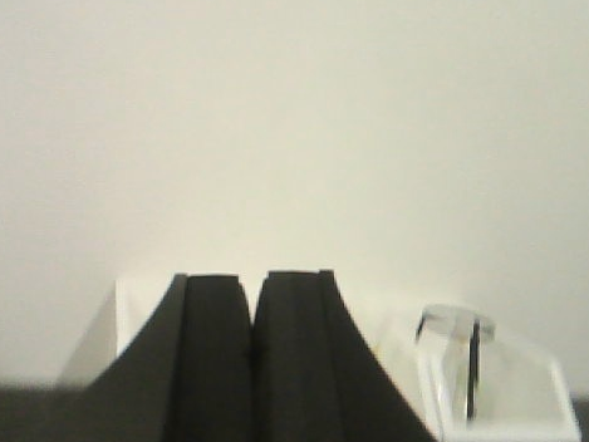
### From the camera's point of view, how much farther is the point at <543, 250> than the point at <97, 155>? In millimeters, please. Number only.
213

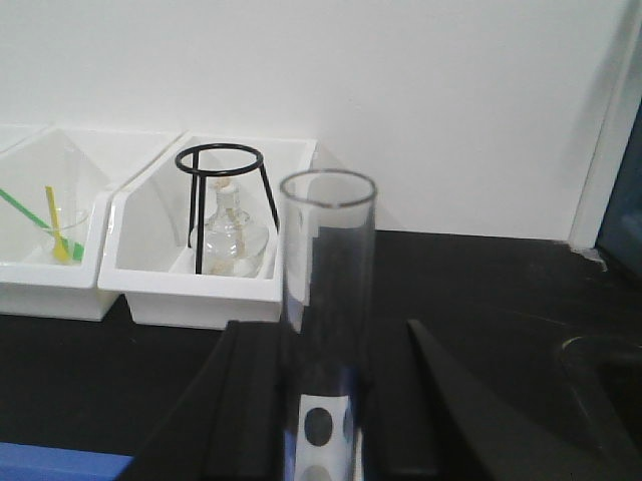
### From the camera's point of view, how much farther is the point at <108, 99> than the point at <579, 457>? In millimeters, please. Number only.
513

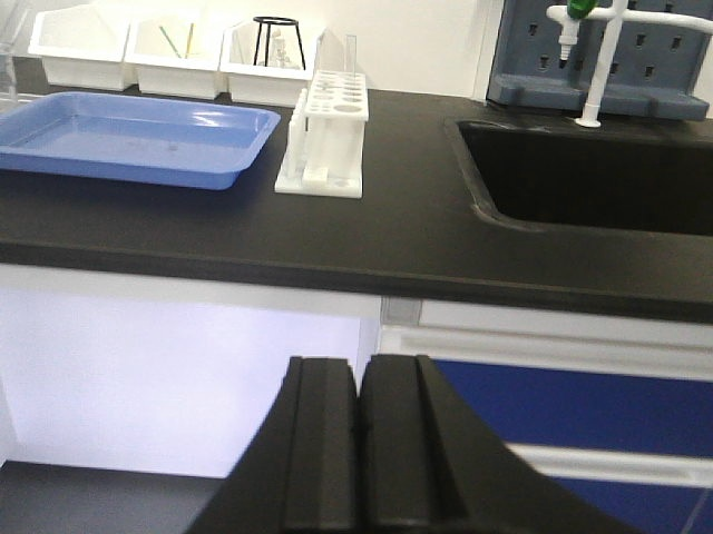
### From the camera's point of view, how much farther is the point at <637, 102> than the point at <478, 268>? In millimeters, please. Number only.
529

